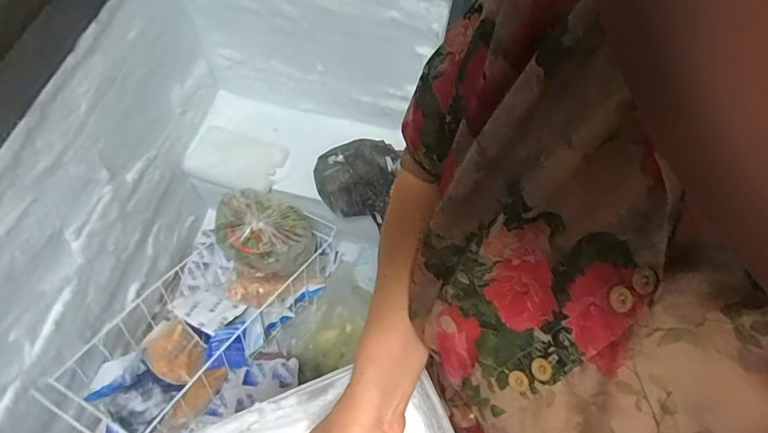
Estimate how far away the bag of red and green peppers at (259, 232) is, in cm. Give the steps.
Edge pixels: (215, 235), (316, 235)
True size ≈ 20.7 cm
Size in pixels = 316 - 215 = 101 px
Focal length ≈ 460 px
Distance = focal length × true size / size in pixels = 460 × 20.7 / 101 = 94.3 cm
